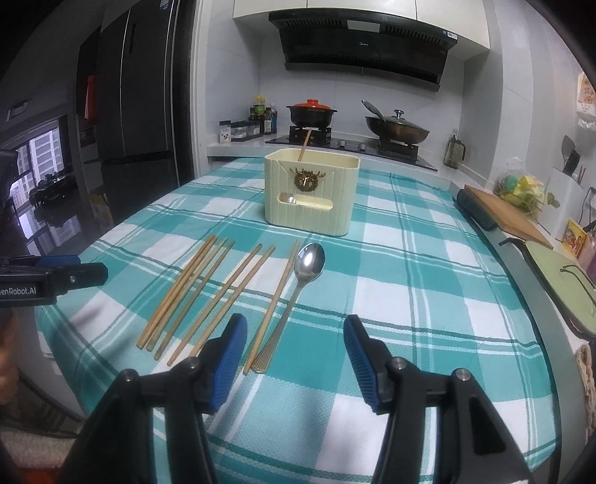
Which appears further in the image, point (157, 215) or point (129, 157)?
point (129, 157)

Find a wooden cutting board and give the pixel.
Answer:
(506, 212)

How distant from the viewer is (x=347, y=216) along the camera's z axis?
0.38 m

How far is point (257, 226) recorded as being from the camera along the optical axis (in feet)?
1.35

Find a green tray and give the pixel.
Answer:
[559, 275]

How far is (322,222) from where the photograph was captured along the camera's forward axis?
15.24 inches

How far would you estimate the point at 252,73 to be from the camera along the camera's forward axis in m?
1.01

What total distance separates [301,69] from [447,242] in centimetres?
127.5

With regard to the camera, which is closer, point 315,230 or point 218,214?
point 315,230

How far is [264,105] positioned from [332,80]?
43.3cm

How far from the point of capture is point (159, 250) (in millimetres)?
341

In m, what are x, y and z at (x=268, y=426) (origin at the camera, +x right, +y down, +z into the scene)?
(-0.021, 0.137, 0.148)

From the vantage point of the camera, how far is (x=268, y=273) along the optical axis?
307 millimetres

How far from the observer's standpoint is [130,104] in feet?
2.54

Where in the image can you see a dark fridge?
(137, 111)

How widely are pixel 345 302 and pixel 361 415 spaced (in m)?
0.14

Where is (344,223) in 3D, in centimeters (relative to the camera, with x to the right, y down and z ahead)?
(8.7, -5.9, 38.5)

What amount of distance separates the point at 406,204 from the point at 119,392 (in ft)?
2.14

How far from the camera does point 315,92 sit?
1.10 m

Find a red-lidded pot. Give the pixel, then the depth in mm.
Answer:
[312, 111], 893 mm

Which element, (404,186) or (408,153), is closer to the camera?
(404,186)

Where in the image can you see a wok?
(396,130)
